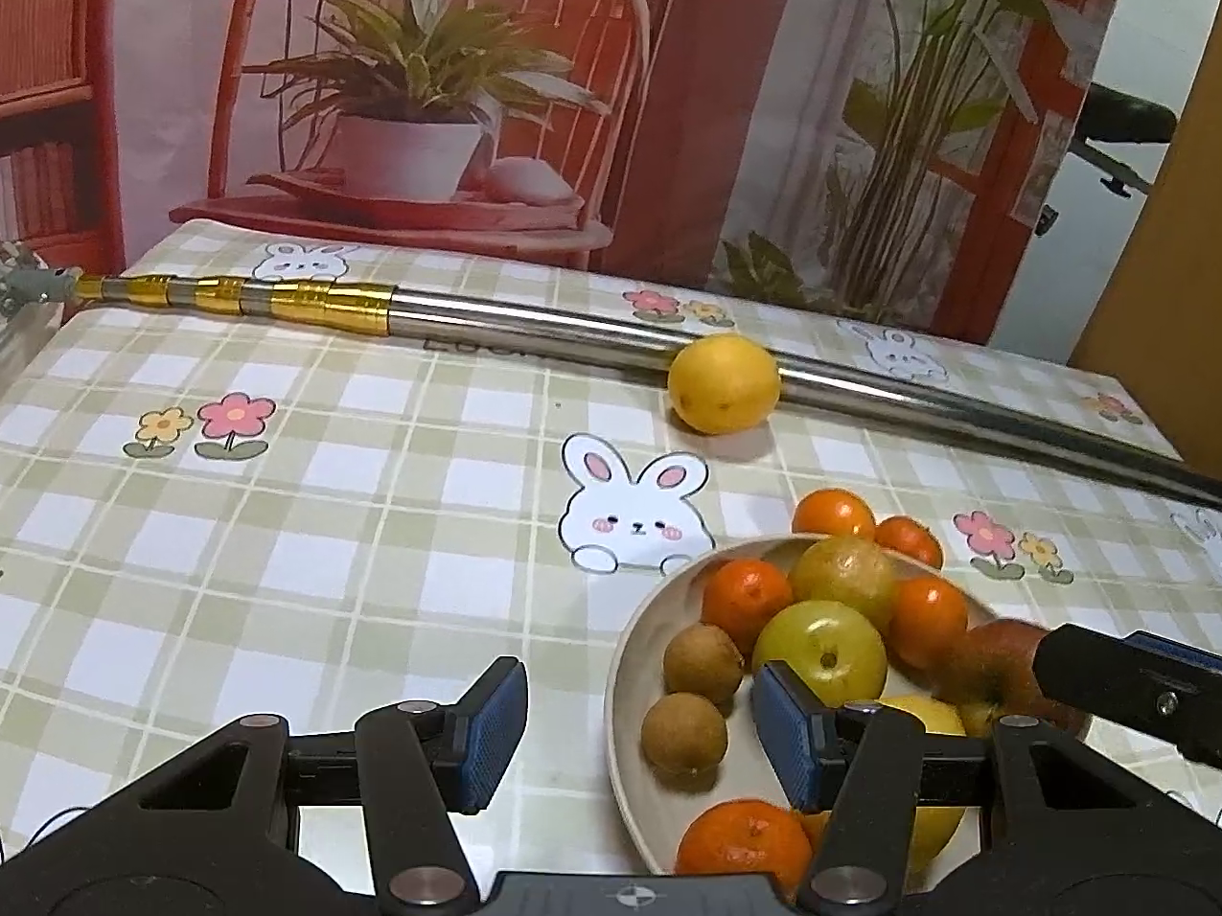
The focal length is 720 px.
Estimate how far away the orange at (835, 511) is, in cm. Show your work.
Real span ≈ 3.5 cm
Edge pixels: (797, 508), (873, 515)
Apparent span = √((873 - 797)² + (515 - 508)²) = 76 px
Depth = focal length × real span / apparent span = 720 × 3.5 / 76 = 33.2 cm
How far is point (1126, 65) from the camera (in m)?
0.723
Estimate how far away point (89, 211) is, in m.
0.533
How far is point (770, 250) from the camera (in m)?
0.714
